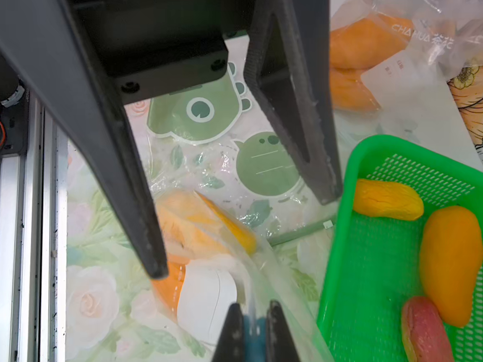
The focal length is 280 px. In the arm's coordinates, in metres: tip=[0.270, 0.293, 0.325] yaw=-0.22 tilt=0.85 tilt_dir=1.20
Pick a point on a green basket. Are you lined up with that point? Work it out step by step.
Green basket: pixel (371, 275)
Where the gripper would land if it went straight down: (215, 282)
Error right in the image ≈ 0.228 m
Error up in the image ≈ 0.010 m
Image right, in the arm's axes = (cos(yaw), sin(yaw)) = (cos(-0.22), sin(-0.22)) = (0.976, -0.218)
Image up, in the arm's axes = (-sin(yaw), cos(yaw)) = (0.218, 0.976)
Move = error right · image right + error up · image up = 0.228 · (0.976, -0.218) + 0.010 · (0.218, 0.976) = (0.225, -0.040) m
New position = tip + move = (0.270, 0.293) + (0.225, -0.040) = (0.495, 0.253) m
Length of the move = √(0.225² + (-0.040)²) = 0.229 m
Lined up (within 0.02 m)? 0.229 ≥ 0.02, so no
